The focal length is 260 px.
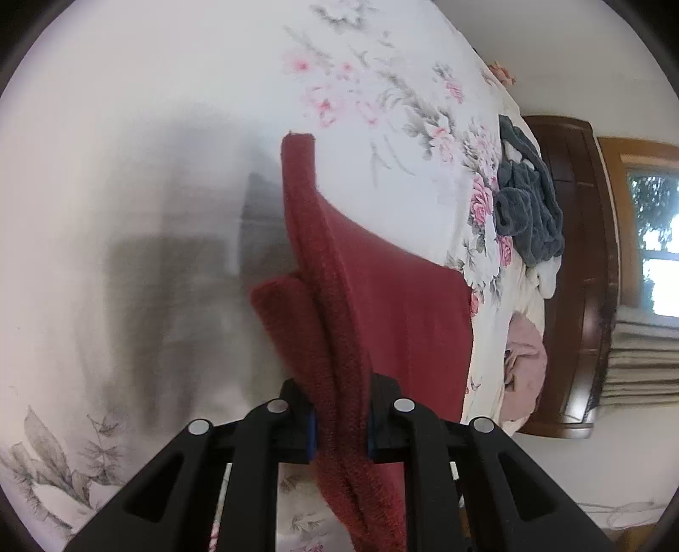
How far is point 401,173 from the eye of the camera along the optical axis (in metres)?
0.338

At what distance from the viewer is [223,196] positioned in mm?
182

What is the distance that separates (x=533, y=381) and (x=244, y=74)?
113.0cm

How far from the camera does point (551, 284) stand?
0.850 m

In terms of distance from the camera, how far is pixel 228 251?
0.188m

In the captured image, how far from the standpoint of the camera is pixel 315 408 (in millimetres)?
87

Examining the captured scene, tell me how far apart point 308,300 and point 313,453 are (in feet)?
0.175

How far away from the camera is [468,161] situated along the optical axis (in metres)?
0.479

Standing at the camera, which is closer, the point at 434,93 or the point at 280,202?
the point at 280,202

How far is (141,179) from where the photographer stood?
133mm

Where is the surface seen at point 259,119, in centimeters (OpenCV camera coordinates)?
(-7.5, -15.9, 19.7)

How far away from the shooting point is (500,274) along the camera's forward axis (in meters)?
0.602

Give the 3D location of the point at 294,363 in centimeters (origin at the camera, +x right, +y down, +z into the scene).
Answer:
(-1.7, 2.8, 9.4)

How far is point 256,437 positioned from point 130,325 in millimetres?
135

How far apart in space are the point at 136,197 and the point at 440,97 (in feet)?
1.891

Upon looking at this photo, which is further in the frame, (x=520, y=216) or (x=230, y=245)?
(x=520, y=216)

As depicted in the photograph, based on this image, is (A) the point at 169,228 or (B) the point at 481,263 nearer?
(A) the point at 169,228
